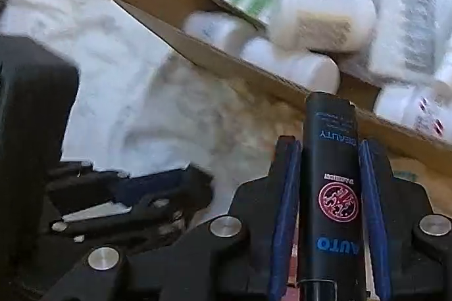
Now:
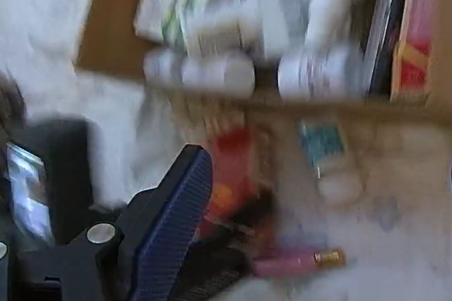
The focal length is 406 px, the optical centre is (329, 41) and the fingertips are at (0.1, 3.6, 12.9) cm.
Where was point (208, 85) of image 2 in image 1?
[284, 76]
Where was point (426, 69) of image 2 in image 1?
out of view
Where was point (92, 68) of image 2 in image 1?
[130, 1]
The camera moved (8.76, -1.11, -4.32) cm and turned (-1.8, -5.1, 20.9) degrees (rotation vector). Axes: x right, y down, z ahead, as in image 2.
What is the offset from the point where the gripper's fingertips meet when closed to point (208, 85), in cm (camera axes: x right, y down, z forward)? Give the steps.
Same point in image 1: (284, 76)
Lens distortion: small
Without the rotation = (284, 76) rotated by (1.8, 5.1, -20.9) degrees = (333, 70)
Parallax in x = 333 - 208 = 125 px
Pixels from centre = 333 - 329 = 4 px
Depth = (focal length · move right - pixels from centre · move ahead) / parallax = (406 · 8.76 - 4 · (-4.32)) / 125 = (3556.56 - (-17.28)) / 125 = 3573.84 / 125 = 28.6 cm
Right of the camera ≈ -8.8 cm
Down from the camera ≈ 3.2 cm
From the fingertips = (right, down, depth) - fingertips = (-8.8, 3.2, 28.6) - (0.1, 3.6, 12.9) = (-8.9, -0.4, 15.7) cm
Between the fingers? no
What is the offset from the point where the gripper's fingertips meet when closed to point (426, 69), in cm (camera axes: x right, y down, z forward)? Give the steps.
Same point in image 1: out of view, so can't triangulate
Depth ≈ 19.6 cm
Right of the camera = (x - centre x) · depth / focal length = (426 - 329) · 19.6 / 406 = 4.7 cm
Down from the camera = (y - centre y) · depth / focal length = (69 - 41) · 19.6 / 406 = 1.4 cm
From the fingertips = (right, down, depth) - fingertips = (4.7, 1.4, 19.6) - (0.1, 3.6, 12.9) = (4.6, -2.2, 6.7) cm
Between the fingers? no
